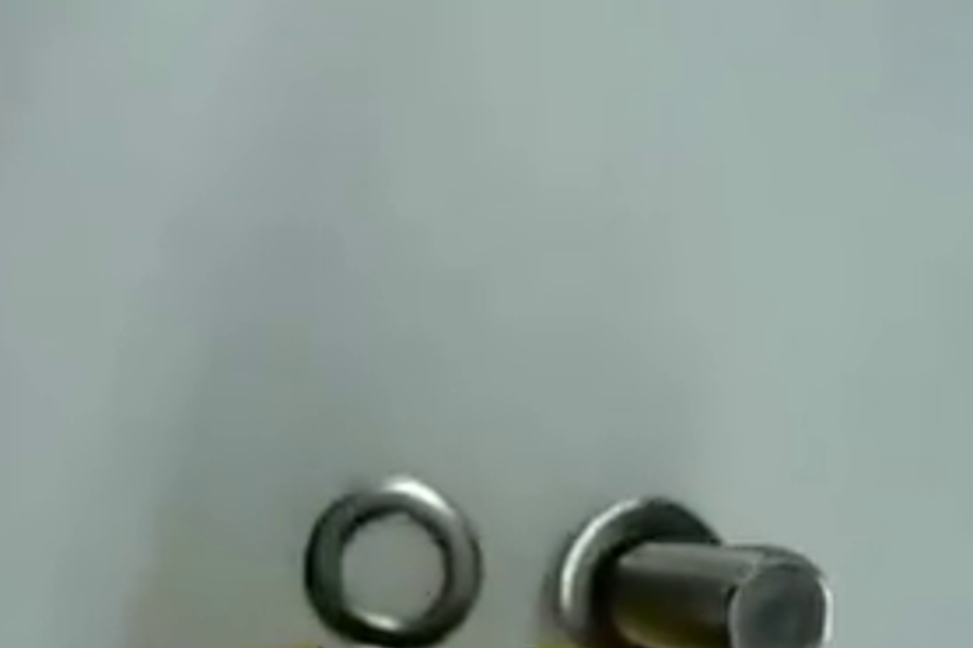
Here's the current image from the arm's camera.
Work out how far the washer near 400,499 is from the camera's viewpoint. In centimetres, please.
14.6 centimetres.
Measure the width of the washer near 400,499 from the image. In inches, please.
1.4 inches.
